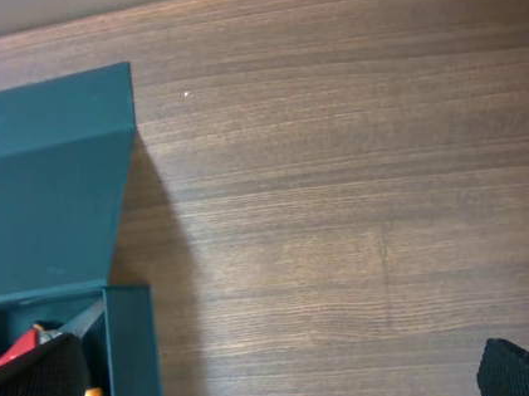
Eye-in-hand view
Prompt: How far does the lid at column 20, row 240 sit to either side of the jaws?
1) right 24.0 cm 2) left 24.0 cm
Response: 2

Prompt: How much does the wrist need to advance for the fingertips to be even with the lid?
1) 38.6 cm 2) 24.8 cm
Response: 2

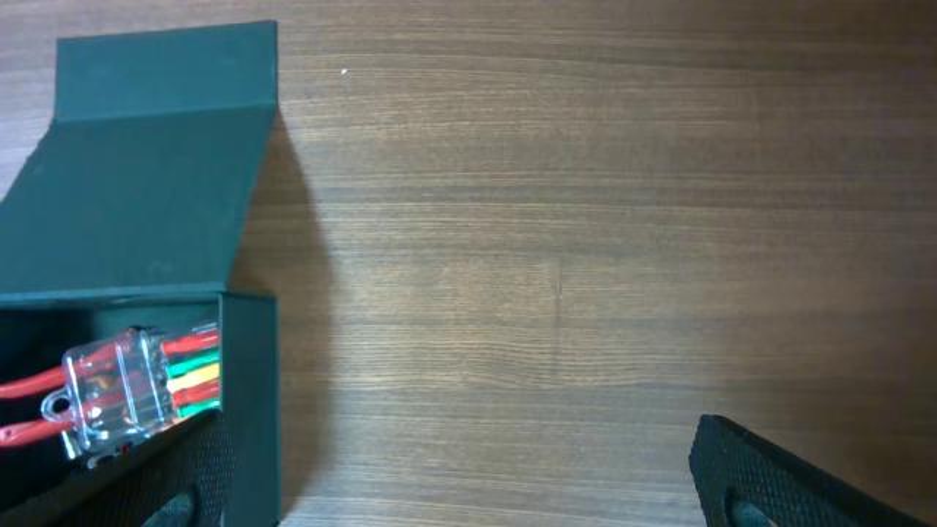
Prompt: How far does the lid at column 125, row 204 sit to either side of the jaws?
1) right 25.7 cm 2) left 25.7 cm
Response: 2

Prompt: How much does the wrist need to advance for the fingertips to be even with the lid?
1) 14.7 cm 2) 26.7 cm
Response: 2

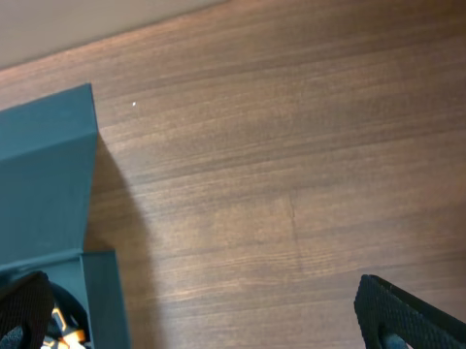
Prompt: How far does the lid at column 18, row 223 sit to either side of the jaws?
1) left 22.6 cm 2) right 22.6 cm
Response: 1

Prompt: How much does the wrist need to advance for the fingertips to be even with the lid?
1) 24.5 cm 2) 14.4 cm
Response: 1

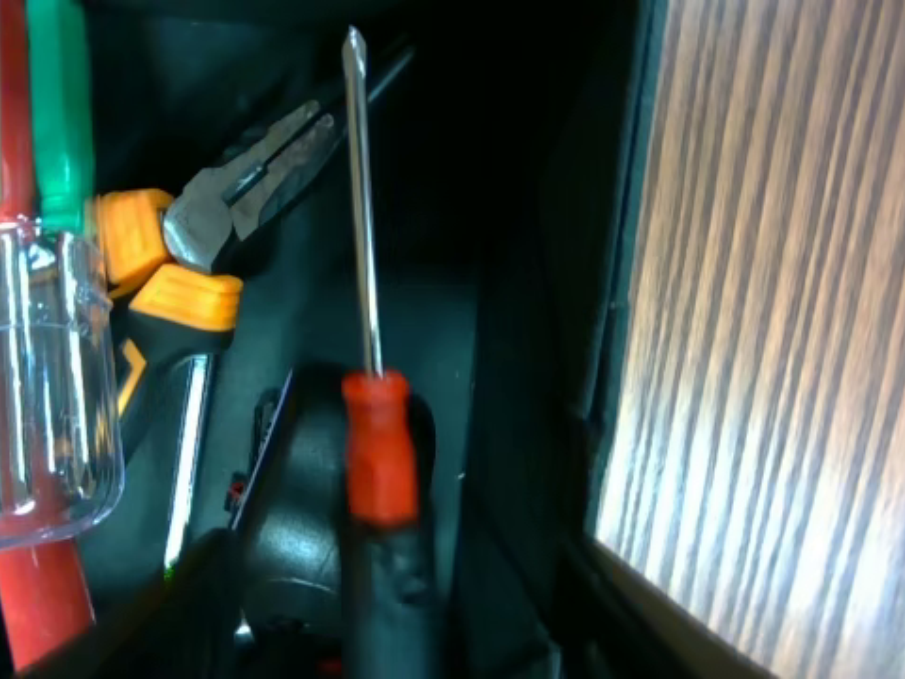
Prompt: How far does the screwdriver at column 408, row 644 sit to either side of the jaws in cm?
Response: right 0.2 cm

